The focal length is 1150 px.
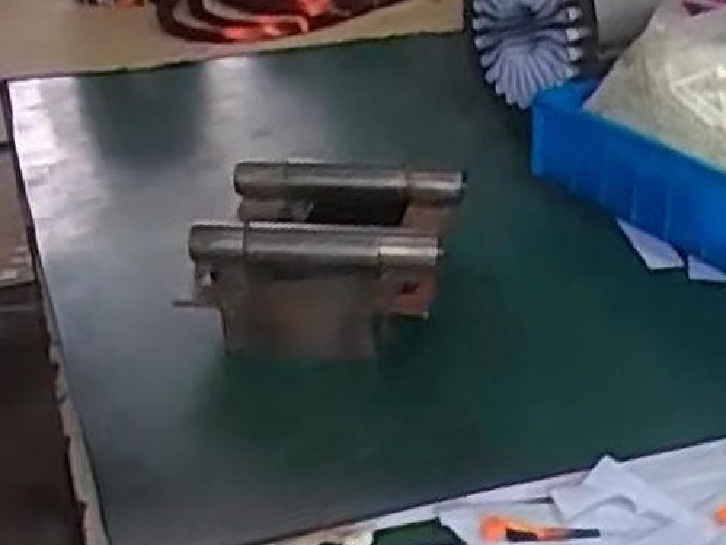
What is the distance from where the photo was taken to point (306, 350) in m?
0.582

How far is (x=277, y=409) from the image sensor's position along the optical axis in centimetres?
53.4

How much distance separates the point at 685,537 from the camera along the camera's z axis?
472 millimetres

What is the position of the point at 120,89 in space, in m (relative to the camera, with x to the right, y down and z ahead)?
(-0.230, -0.173, 1.074)

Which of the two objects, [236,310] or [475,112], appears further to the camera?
[475,112]

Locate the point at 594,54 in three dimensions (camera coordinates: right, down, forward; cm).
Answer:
(15.9, -15.1, 79.6)

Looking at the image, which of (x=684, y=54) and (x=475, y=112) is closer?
(x=684, y=54)

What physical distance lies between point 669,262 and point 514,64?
254 mm

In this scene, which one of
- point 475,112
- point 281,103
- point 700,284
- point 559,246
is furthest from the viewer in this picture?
point 281,103

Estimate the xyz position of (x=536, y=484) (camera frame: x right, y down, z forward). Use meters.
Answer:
(0.074, 0.090, 0.494)

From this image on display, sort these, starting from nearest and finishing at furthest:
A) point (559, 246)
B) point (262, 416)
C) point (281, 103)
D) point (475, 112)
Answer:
point (262, 416), point (559, 246), point (475, 112), point (281, 103)

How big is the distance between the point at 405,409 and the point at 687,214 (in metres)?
0.241

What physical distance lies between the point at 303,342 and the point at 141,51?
58.2 centimetres

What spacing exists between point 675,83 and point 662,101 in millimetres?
13

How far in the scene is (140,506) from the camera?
19.00 inches

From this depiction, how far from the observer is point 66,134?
36.37 inches

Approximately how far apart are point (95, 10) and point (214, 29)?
14.4 cm

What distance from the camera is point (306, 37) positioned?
3.743 feet

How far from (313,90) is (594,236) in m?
0.404

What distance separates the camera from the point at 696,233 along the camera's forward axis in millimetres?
676

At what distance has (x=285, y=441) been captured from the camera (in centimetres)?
51.3

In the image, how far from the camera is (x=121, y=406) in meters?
0.540
